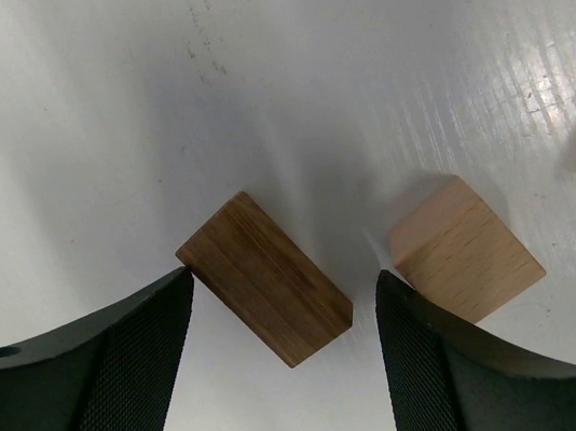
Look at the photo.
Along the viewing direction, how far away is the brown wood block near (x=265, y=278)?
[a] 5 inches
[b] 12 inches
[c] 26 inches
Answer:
a
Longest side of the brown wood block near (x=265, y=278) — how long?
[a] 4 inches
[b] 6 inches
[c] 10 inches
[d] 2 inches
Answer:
d
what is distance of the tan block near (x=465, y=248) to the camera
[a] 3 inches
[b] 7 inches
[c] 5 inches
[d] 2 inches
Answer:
c
